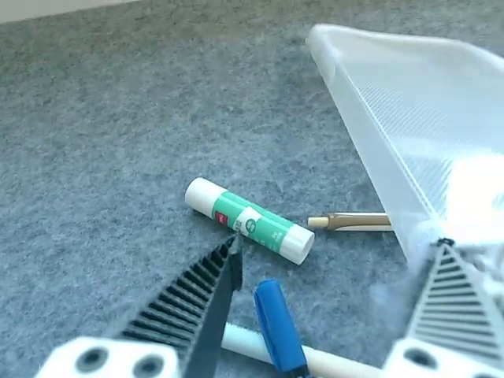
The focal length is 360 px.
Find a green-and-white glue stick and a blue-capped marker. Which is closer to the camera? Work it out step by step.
Green-and-white glue stick: pixel (248, 221), depth ~ 20.7 cm
Blue-capped marker: pixel (276, 323), depth ~ 16.7 cm
Comparison: 16.7 < 20.7
Answer: blue-capped marker
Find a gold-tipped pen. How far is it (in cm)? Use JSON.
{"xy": [350, 223], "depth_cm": 20.9}
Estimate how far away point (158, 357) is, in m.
0.070
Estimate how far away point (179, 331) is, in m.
0.081
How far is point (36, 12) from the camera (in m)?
0.397
